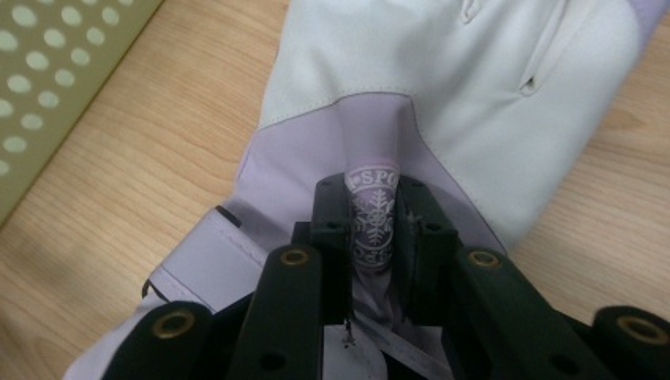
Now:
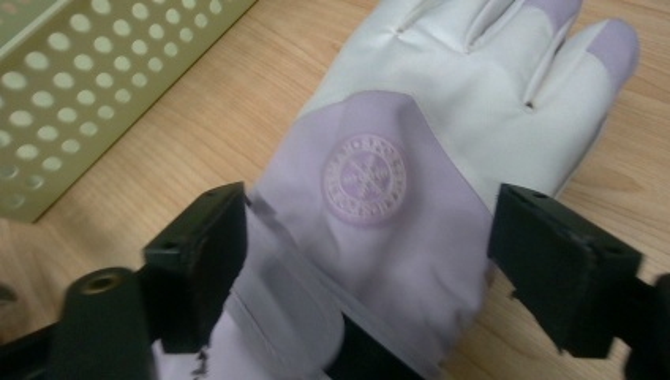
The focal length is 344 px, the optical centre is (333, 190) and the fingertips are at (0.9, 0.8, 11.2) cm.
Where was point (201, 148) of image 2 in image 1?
[154, 146]
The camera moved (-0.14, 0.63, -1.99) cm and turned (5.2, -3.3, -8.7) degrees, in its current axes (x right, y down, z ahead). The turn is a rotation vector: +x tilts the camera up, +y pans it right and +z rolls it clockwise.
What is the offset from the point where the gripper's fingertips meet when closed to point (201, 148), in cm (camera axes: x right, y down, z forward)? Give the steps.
In image 1: (154, 146)
Lens distortion: small
Without the rotation = (154, 146) rotated by (-5.2, 3.3, 8.7) degrees = (186, 154)
Disparity in x = 186 - 201 = -15 px
Pixels from centre = 186 - 333 = -147 px
Depth = (focal length * move right - pixels from centre * move ahead) / disparity = (344 * (-0.14) - (-147) * (-1.99)) / (-15) = (-48.16 - 292.53) / (-15) = -340.69 / (-15) = 22.7 cm
Right of the camera = (x - centre x) * depth / focal length = (201 - 333) * 22.7 / 344 = -8.7 cm
Down from the camera = (y - centre y) * depth / focal length = (148 - 190) * 22.7 / 344 = -2.8 cm
Offset = (right, down, depth) - fingertips = (-8.7, -2.8, 22.7) - (0.9, 0.8, 11.2) = (-9.6, -3.6, 11.5) cm
Between the fingers? no
